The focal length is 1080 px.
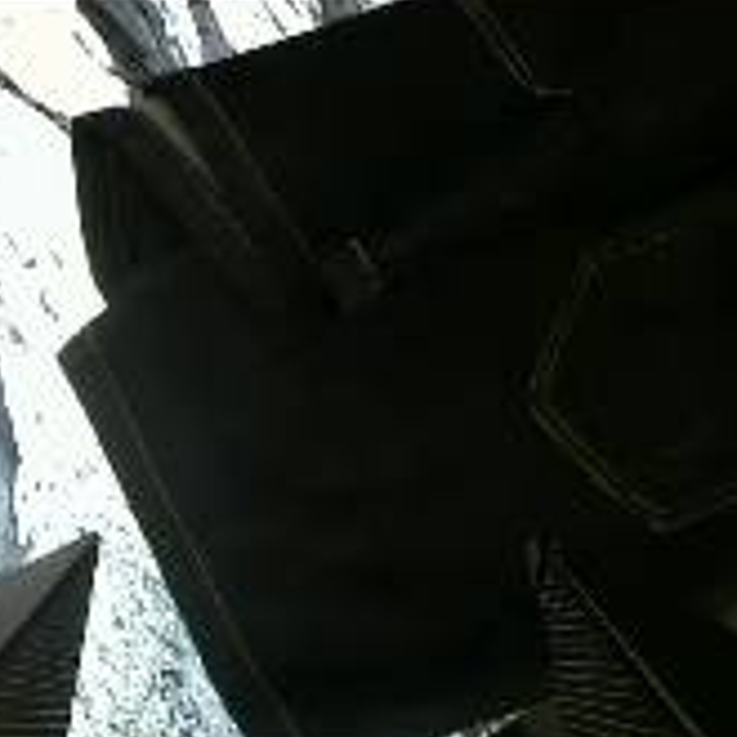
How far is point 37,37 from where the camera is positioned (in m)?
0.43

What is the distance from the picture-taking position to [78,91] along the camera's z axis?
429 millimetres

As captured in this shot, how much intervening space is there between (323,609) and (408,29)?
0.23 meters

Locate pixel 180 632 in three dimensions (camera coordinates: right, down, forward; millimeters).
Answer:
(-68, 96, 386)

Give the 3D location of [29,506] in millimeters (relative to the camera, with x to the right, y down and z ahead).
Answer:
(-125, 51, 389)

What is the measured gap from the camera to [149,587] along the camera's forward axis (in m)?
0.39

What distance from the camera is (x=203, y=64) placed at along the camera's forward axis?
438 millimetres

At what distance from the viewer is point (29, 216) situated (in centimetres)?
41.5

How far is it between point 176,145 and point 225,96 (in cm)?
2.8

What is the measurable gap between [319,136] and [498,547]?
0.563 feet

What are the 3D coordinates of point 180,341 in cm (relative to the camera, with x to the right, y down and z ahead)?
(-7.1, -1.0, 40.3)

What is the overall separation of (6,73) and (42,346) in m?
0.12

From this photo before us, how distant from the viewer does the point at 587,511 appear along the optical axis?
1.320 feet

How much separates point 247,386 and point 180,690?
113mm

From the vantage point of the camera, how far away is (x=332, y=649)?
1.246ft

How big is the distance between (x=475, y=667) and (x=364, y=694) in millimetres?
41

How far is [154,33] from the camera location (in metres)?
0.44

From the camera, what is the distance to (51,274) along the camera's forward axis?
1.349 ft
